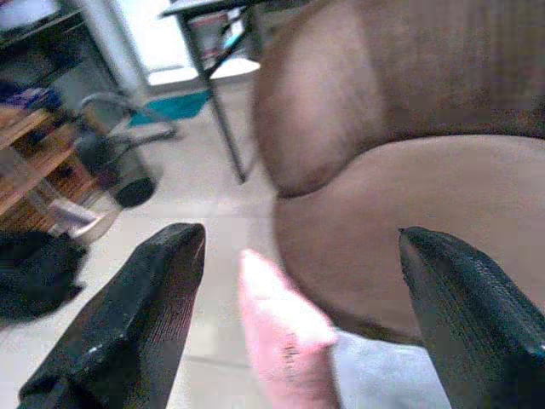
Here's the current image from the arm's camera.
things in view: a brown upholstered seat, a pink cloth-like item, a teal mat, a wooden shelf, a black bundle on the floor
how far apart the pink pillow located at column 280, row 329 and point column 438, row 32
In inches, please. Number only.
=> 27.1
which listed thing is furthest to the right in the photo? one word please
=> seat
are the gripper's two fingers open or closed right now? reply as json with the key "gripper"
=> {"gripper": "open"}
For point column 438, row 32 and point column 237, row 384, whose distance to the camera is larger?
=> point column 237, row 384
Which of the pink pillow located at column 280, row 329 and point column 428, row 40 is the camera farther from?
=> point column 428, row 40
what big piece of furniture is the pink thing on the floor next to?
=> the brown chair
